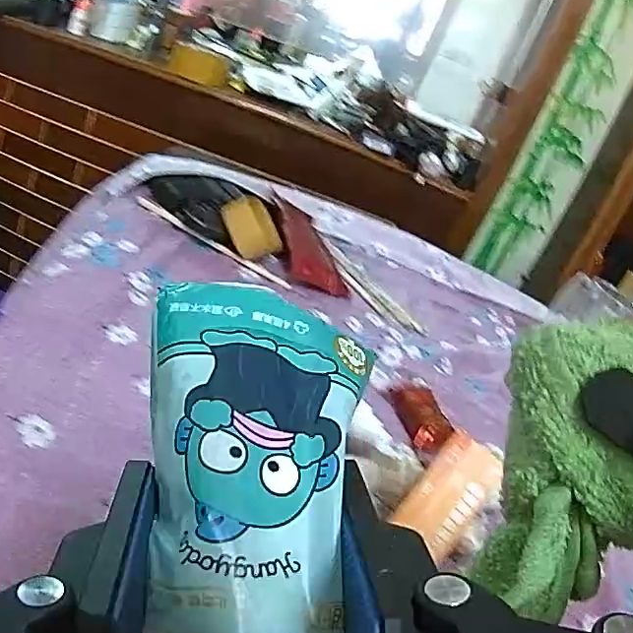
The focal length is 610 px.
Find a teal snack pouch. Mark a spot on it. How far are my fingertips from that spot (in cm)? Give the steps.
Where the fingertips would meet: pixel (232, 481), depth ≈ 13.1 cm
Teal snack pouch: pixel (260, 387), depth ≈ 11.0 cm
Forward = object depth - fingertip depth = 11.0 - 13.1 = -2.1 cm
Right of the fingertips ≈ 0.5 cm
Down from the fingertips ≈ -2.3 cm
Distance = sqrt(forward^2 + right^2 + down^2) = sqrt((-2.1)^2 + 0.5^2 + (-2.3)^2) = 3.2 cm
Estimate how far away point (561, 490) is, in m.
0.149
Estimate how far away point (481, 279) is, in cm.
87.2
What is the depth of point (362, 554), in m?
0.093
